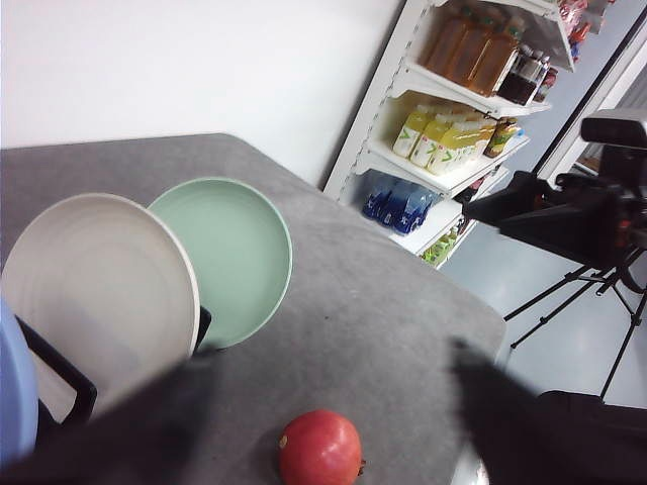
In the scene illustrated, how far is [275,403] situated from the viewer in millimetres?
530

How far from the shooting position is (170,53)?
0.866 m

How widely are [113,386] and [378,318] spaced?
435 mm

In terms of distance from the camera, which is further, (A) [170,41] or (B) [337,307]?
(A) [170,41]

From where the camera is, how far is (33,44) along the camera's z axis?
655 millimetres

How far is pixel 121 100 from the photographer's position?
841 millimetres

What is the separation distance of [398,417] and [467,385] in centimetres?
53.4

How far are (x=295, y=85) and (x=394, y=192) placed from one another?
750 mm

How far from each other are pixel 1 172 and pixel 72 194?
9.6 cm

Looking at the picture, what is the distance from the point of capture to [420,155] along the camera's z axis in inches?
68.17

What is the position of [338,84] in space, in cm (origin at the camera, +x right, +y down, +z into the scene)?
(0.5, -50.3, 146.9)

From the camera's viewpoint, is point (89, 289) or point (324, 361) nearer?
point (89, 289)

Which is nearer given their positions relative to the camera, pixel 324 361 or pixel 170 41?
pixel 324 361

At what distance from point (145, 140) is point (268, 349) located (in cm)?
56.4

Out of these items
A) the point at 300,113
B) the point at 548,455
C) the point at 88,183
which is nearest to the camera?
the point at 548,455

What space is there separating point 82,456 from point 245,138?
121.8 cm

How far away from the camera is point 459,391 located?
0.094 metres

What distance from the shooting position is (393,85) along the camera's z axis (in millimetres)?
1627

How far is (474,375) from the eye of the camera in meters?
0.102

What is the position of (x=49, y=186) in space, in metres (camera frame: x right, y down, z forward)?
(-0.423, -0.081, 0.680)

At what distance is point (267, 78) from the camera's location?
115.9cm

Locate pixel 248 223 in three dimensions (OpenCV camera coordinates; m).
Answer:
(-0.108, -0.022, 0.559)

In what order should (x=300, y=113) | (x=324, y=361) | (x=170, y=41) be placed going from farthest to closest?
(x=300, y=113), (x=170, y=41), (x=324, y=361)
